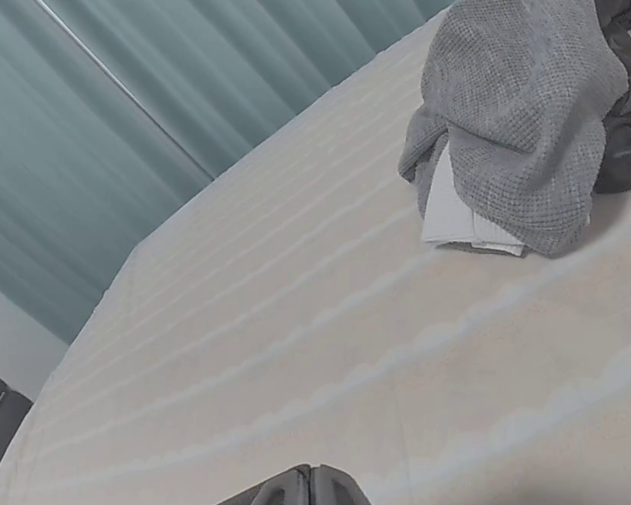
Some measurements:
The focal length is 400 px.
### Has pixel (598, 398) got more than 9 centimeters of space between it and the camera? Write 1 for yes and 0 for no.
1

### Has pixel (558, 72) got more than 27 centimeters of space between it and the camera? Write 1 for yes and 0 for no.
0

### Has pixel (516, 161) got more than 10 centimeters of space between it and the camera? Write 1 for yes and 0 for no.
1

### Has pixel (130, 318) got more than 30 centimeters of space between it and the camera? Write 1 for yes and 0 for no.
1

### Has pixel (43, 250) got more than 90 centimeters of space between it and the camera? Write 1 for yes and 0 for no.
1

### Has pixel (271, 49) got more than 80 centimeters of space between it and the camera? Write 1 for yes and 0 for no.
1

